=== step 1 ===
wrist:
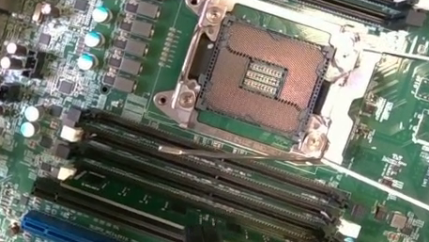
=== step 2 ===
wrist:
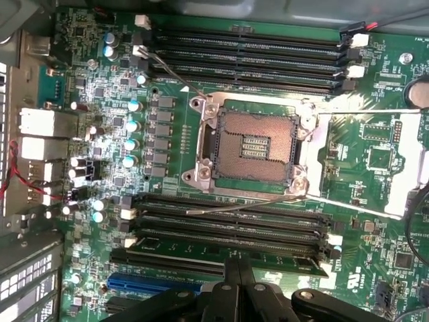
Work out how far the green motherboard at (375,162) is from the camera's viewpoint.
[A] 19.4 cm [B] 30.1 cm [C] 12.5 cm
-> A
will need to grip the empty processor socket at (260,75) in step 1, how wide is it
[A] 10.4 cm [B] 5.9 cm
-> B
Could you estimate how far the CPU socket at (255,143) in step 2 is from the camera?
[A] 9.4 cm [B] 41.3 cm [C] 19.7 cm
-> C
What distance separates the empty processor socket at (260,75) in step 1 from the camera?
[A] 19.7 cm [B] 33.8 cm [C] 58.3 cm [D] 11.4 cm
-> A
